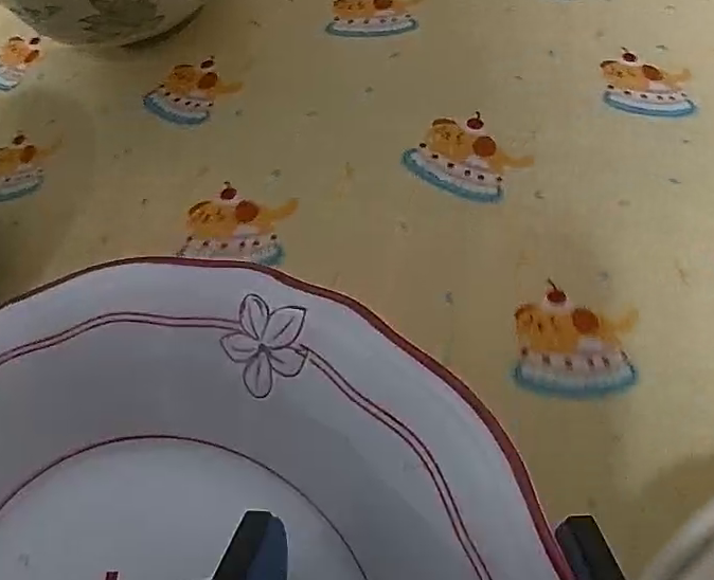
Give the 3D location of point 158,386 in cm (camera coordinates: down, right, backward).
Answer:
(2.0, -4.4, -13.7)

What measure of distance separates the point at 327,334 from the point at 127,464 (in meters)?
0.057

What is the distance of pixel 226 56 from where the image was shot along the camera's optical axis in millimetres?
261

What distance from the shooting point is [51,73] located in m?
0.277

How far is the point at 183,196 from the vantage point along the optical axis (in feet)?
0.749

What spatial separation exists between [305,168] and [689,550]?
0.558ft

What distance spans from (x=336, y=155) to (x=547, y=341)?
0.321 ft

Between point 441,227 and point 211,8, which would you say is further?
point 211,8

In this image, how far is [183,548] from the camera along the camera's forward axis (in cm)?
12.9

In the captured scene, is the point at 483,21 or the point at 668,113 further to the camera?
the point at 483,21

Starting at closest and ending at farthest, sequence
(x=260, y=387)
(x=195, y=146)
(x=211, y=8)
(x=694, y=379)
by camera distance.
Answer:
(x=260, y=387) < (x=694, y=379) < (x=195, y=146) < (x=211, y=8)

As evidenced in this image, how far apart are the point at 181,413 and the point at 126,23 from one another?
0.559 ft

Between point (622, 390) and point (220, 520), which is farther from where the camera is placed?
point (622, 390)

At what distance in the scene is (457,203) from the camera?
0.212m

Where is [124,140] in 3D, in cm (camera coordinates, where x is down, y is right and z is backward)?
(-6.1, -9.3, -24.7)

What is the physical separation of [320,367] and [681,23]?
0.232 meters

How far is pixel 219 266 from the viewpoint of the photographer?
13.5 cm

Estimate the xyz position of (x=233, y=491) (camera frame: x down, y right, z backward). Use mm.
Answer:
(42, -27, -132)

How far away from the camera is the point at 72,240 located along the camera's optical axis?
227mm

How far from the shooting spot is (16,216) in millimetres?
238

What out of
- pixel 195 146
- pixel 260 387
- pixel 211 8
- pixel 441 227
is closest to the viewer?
pixel 260 387

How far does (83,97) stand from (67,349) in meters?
0.170

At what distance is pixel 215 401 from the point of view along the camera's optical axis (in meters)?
0.134
